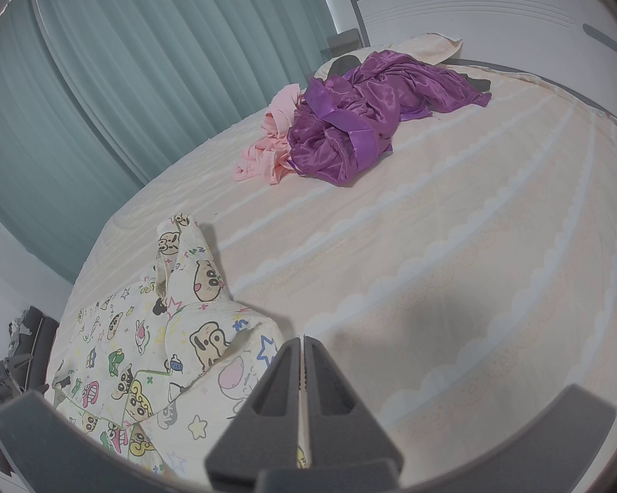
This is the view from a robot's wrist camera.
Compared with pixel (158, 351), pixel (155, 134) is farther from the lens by 79cm.
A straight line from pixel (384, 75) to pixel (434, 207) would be 29cm long.
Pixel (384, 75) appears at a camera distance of 27cm.
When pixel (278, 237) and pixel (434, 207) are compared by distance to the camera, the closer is pixel (434, 207).
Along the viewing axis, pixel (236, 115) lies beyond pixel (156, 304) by 90cm.
